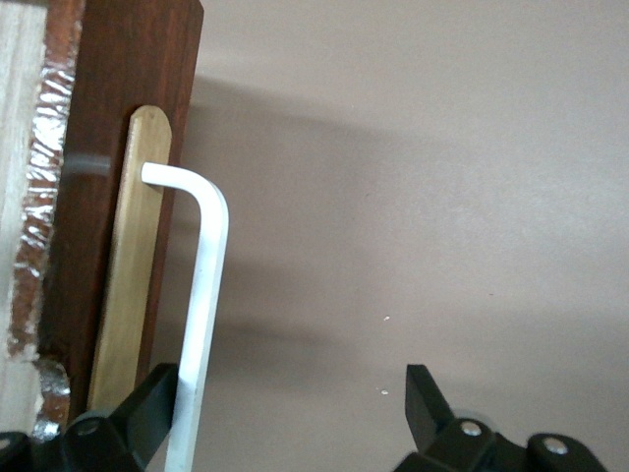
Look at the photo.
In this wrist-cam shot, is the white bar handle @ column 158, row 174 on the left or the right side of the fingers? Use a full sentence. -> To line up with the white bar handle @ column 158, row 174, the gripper must shift left.
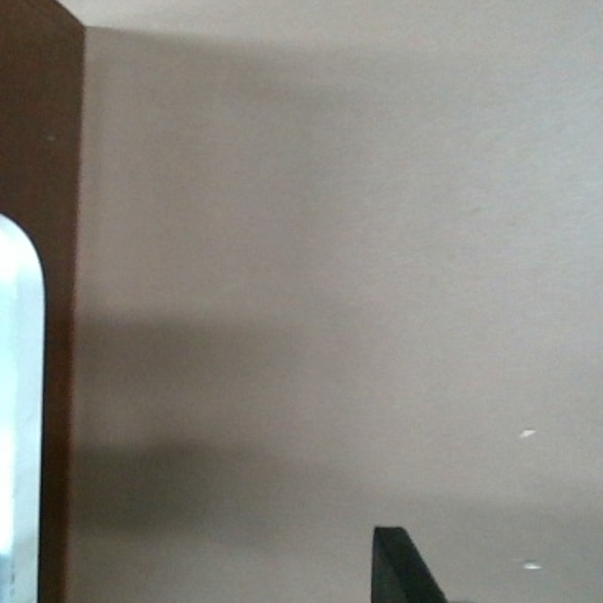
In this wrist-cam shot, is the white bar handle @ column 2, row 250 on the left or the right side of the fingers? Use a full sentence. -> To line up with the white bar handle @ column 2, row 250, the gripper must shift left.
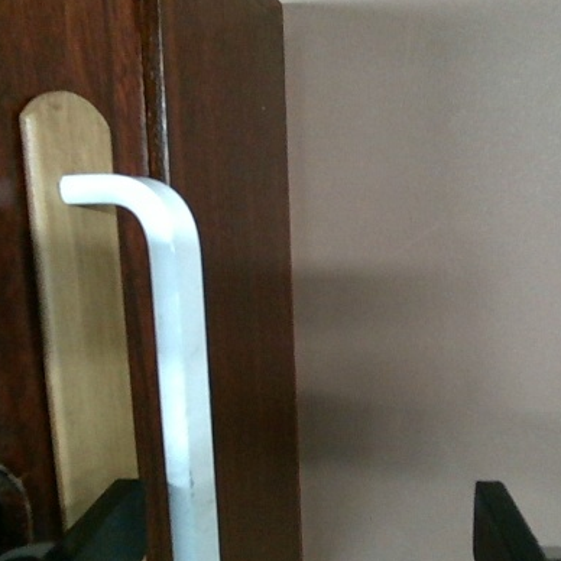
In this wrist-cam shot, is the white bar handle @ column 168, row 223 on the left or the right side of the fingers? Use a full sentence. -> To line up with the white bar handle @ column 168, row 223, the gripper must shift left.
